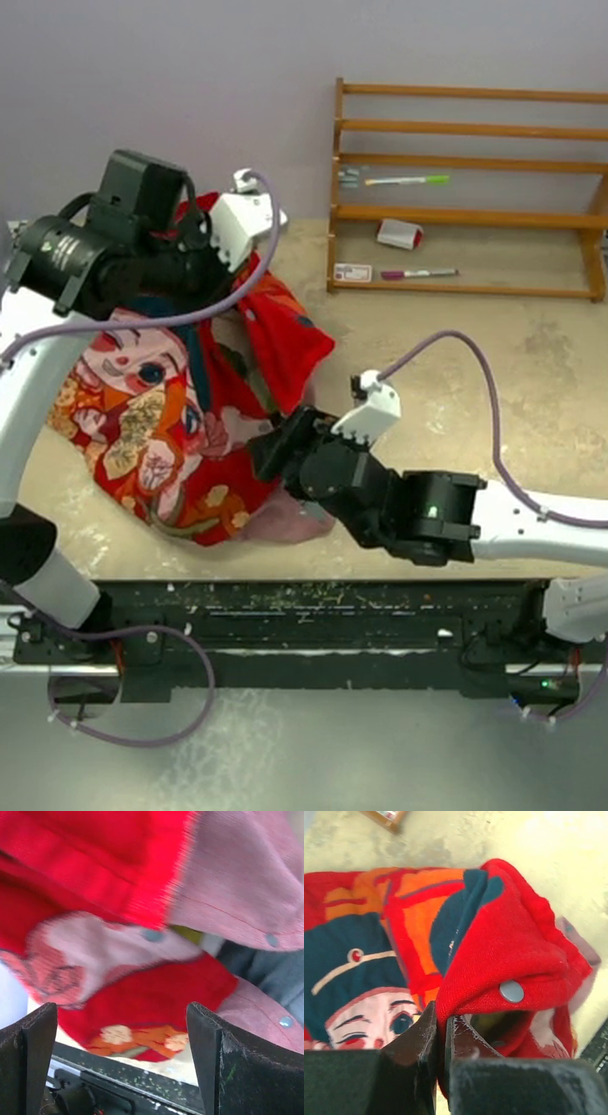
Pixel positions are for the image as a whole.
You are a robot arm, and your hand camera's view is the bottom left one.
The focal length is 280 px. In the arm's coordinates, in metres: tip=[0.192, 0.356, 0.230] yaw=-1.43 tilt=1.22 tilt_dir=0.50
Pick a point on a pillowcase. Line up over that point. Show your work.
Pillowcase: at (105, 850)
Going straight down, the gripper lands at: (244, 1017)
Gap right in the picture ≈ 0.015 m, after correcting for the viewing angle (in raw pixels, the point is left of the landing spot)
Gap up in the picture ≈ 0.076 m
Picture right, in the arm's axes = (cos(yaw), sin(yaw)) = (cos(-1.43), sin(-1.43)) = (0.140, -0.990)
Picture up, in the arm's axes = (-sin(yaw), cos(yaw)) = (0.990, 0.140)
Move = gap right × picture right + gap up × picture up = 0.015 × (0.140, -0.990) + 0.076 × (0.990, 0.140) = (0.077, -0.004) m
New position = tip + move = (0.192, 0.356) + (0.077, -0.004) = (0.269, 0.352) m
Length of the move = √(0.077² + (-0.004)²) = 0.077 m
Lined up already (within 0.02 m)? 0.077 ≥ 0.02, so no
